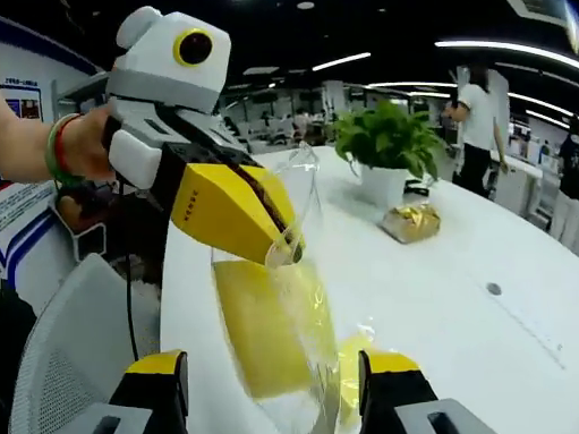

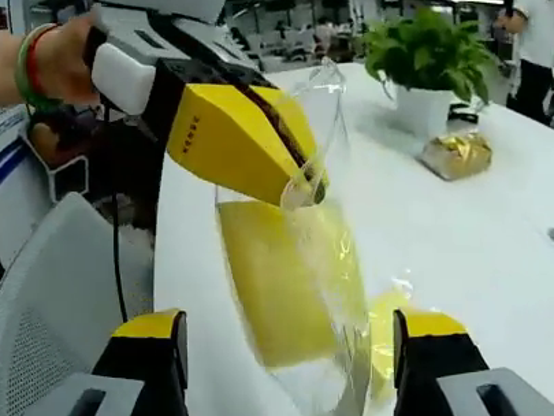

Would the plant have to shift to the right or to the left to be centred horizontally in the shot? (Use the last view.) left
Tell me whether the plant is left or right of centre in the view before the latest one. right
